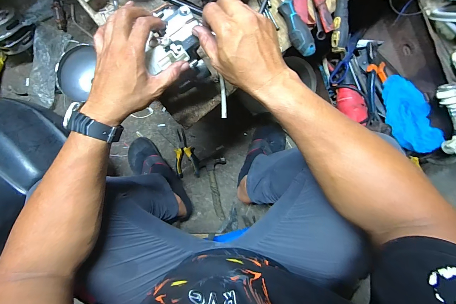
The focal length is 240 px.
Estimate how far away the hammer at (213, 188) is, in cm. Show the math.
Opposite edges: (221, 156), (221, 221)
True size across the view: about 21.4 cm
Size in the image = 221 - 156 = 65 px
Distance = focal length * true size / size in the image = 240 * 21.4 / 65 = 79.0 cm
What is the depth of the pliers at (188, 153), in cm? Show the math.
Opposite edges: (177, 129), (180, 178)
True size across the view: about 16.0 cm
Size in the image = sqrt((180 - 177)^2 + (178 - 129)^2) = 49 px
Distance = focal length * true size / size in the image = 240 * 16.0 / 49 = 78.4 cm
